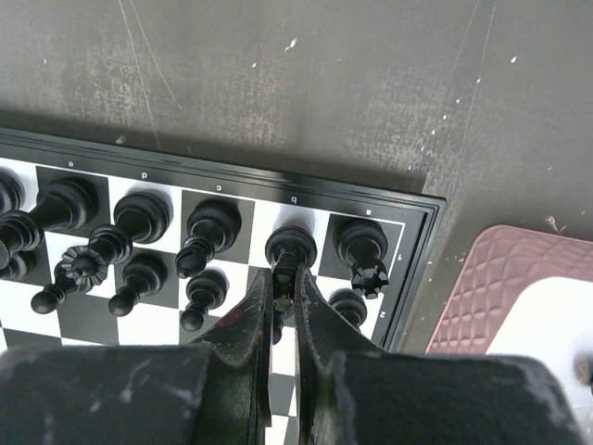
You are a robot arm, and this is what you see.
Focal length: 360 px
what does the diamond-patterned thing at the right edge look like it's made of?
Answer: It looks like a soft, quilted material, probably fabric.
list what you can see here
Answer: chessboard, black chess pieces, gripper fingers, scratched grey surface, pink quilted item
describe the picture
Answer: A black gripper reaches down over black chess pieces lined up at the edge of a black and white board on a scratched grey surface.
distance camera the spot at pixel (180, 285)
(Unit: cm) Just the number.
Answer: 19.3
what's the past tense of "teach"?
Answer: The past tense of "teach" is "taught".
Guess how far the spot at pixel (23, 299) is from the lens. (Unit: cm) Just the number.
Answer: 20.4
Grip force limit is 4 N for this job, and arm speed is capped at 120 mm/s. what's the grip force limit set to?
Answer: 4 N
